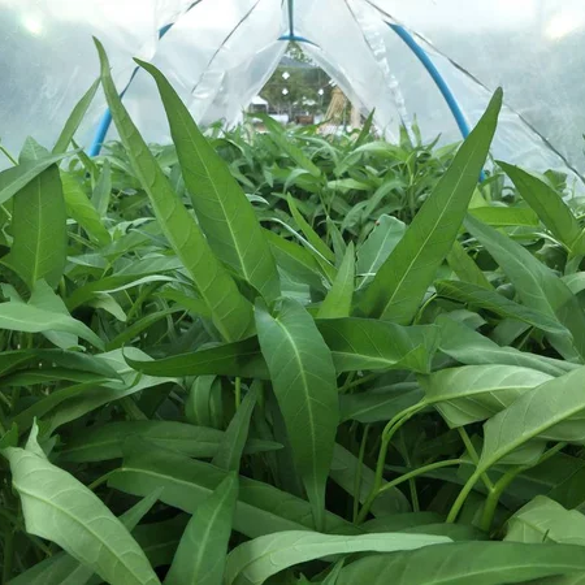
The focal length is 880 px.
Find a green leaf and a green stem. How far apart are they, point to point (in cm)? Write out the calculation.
Green leaf: at (181, 224), depth ≈ 36.0 cm
Green stem: at (384, 449), depth ≈ 36.3 cm
Difference in the image plane ≈ 12.4 cm
Depth difference = 36.3 − 36.0 = 0.3 cm
Total distance = √(difference in the image plane² + depth difference²) = √(12.4² + 0.3²) = 12.4 cm
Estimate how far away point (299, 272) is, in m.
0.429
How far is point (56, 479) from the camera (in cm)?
33.8
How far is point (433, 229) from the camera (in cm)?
36.7
